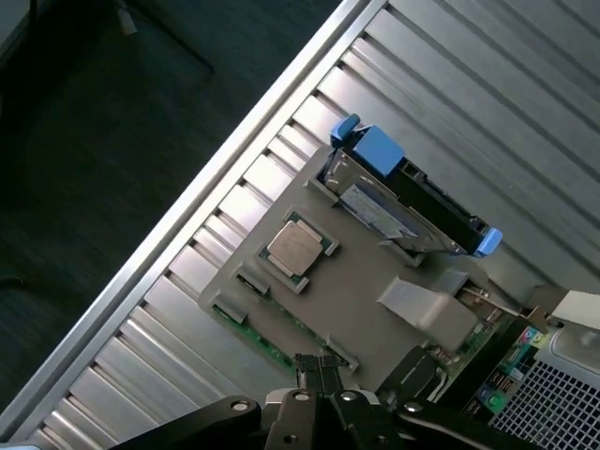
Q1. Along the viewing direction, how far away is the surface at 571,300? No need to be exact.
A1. 12 inches

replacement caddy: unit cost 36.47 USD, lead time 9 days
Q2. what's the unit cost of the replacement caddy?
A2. The replacement caddy costs 36.47 USD per unit.

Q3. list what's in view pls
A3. gripper, processor chip, green circuit sticks, drive in a caddy, gray holder plate, part of a computer, ribbed metal surface

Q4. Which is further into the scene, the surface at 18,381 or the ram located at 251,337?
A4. the surface at 18,381

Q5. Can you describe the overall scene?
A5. A gripper is reaching over a gray holder plate that carries computer parts, including a processor chip, thin green boards and a drive caddy. The plate sits on a ribbed metal surface, with part of an opened computer at the lower right. The floor beyond the metal edge is dark.

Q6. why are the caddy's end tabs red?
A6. They're blue, not red.

